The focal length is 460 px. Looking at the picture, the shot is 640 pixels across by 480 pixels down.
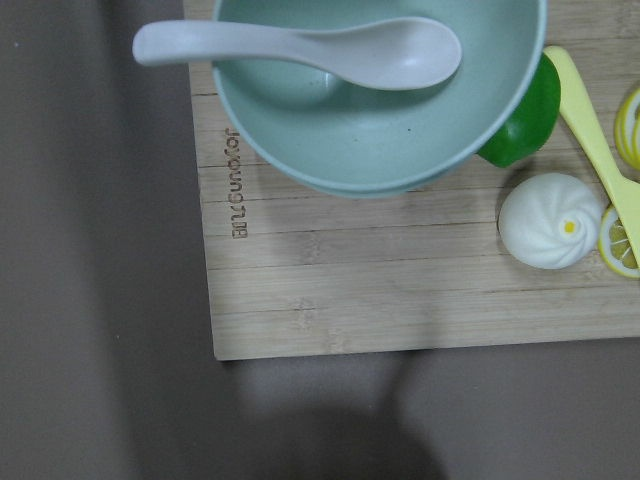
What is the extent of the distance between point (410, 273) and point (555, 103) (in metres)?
0.132

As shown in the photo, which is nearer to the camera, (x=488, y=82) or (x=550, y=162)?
(x=488, y=82)

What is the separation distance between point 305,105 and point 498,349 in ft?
0.707

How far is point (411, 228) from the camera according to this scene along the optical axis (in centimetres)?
30.5

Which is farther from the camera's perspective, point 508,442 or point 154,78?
point 508,442

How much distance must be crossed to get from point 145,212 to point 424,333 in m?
0.206

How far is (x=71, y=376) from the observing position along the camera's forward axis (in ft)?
1.073

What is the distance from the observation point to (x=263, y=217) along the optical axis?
0.990ft

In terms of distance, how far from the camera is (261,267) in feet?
1.006

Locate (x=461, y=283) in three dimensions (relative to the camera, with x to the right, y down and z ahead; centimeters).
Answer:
(9.4, 3.0, 31.1)

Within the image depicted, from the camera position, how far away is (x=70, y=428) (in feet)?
1.091

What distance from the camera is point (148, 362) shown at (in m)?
0.326

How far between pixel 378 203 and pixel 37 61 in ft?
0.788

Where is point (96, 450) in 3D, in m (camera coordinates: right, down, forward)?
(-0.163, 0.154, 0.335)

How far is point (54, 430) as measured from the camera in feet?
1.092

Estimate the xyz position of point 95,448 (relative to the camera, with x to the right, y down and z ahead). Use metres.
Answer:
(-0.164, 0.153, 0.335)

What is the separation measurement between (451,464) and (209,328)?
20.1 cm

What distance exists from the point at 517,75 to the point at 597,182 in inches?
6.44

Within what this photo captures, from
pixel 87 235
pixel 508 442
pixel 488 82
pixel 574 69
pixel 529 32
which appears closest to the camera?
pixel 529 32

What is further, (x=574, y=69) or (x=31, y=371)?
(x=31, y=371)

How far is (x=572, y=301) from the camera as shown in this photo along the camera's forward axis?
12.39 inches

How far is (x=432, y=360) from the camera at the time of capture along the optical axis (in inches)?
12.82

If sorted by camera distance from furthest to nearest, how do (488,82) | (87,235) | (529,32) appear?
(87,235), (488,82), (529,32)
